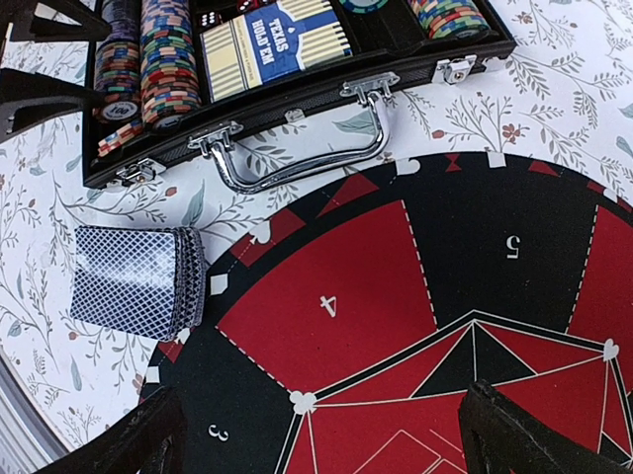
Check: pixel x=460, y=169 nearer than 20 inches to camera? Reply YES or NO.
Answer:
YES
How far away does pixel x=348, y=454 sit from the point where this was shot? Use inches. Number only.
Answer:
6.9
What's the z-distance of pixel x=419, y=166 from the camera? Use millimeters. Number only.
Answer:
190
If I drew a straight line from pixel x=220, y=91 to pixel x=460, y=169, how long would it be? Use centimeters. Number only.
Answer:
15.3
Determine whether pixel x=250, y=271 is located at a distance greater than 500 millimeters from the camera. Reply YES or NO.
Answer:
NO
